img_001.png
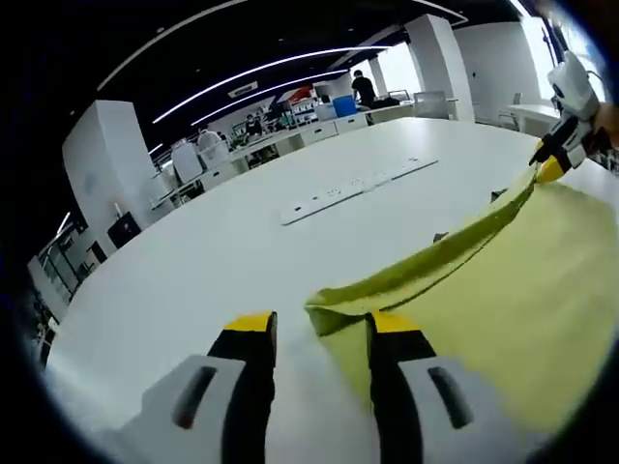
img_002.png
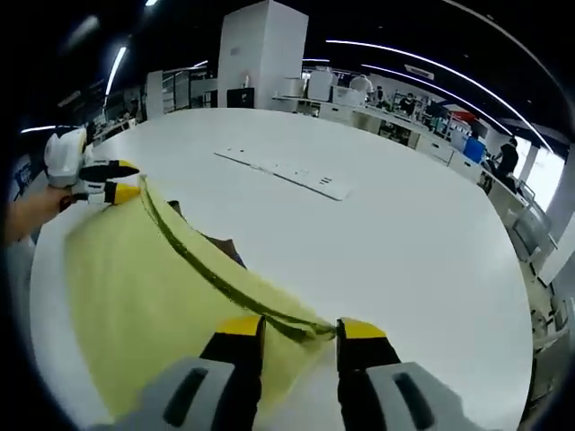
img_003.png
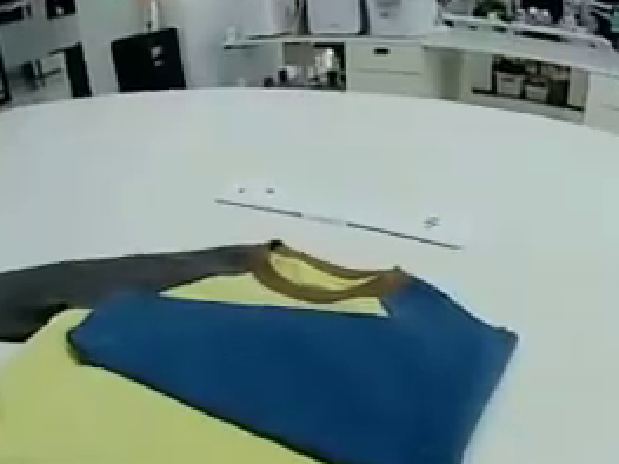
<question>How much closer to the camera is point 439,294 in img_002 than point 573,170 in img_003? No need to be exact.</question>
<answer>0.48 m</answer>
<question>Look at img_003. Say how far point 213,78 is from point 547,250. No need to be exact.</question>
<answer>2.83 m</answer>
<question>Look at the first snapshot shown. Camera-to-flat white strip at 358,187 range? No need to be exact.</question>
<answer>0.31 m</answer>
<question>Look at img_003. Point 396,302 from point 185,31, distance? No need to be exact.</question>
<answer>2.90 m</answer>
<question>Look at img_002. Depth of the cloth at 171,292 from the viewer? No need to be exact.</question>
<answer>0.12 m</answer>
